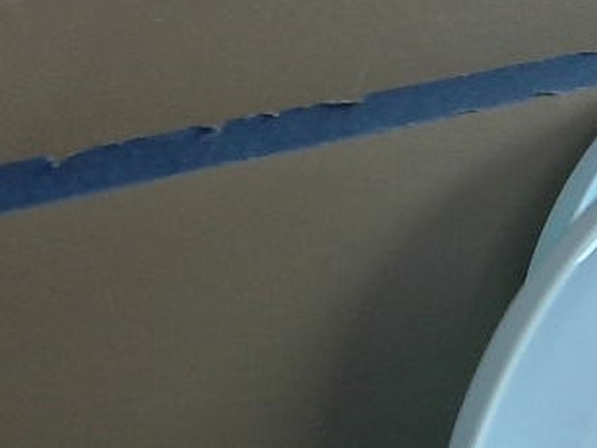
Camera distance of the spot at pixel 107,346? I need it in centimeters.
roughly 21.1cm
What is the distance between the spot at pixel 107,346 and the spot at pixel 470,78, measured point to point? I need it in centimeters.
roughly 11.0cm
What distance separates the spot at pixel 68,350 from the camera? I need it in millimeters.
roughly 208mm
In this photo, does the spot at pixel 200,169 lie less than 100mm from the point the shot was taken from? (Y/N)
N
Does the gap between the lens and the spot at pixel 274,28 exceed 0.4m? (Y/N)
N
